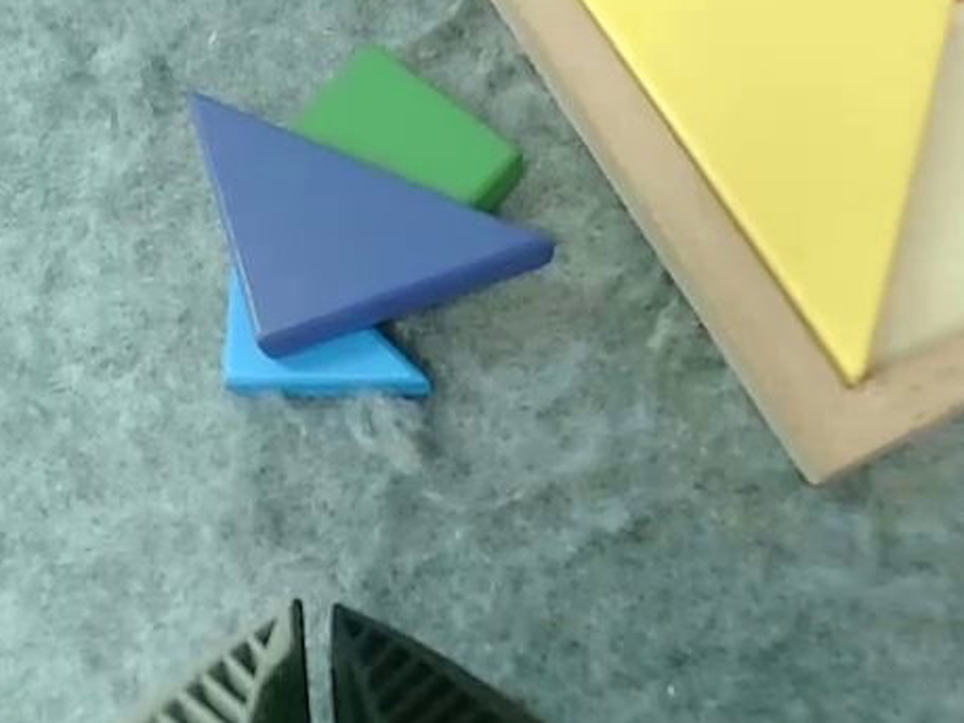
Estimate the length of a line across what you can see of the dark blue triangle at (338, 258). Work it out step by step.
True size ~ 2.9 cm
Opposite edges: (301, 350), (375, 169)
Size in pixels = sqrt((375 - 301)**2 + (350 - 169)**2) = 196 px
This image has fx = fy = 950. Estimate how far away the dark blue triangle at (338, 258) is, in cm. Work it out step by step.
Depth = focal length * true size / size in pixels = 950 * 2.9 / 196 = 14.1 cm
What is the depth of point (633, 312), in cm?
15.1
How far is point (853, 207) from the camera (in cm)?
14.3
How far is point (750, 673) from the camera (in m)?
0.14
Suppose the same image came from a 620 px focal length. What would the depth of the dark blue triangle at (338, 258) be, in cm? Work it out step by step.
Depth = focal length * true size / size in pixels = 620 * 2.9 / 196 = 9.2 cm
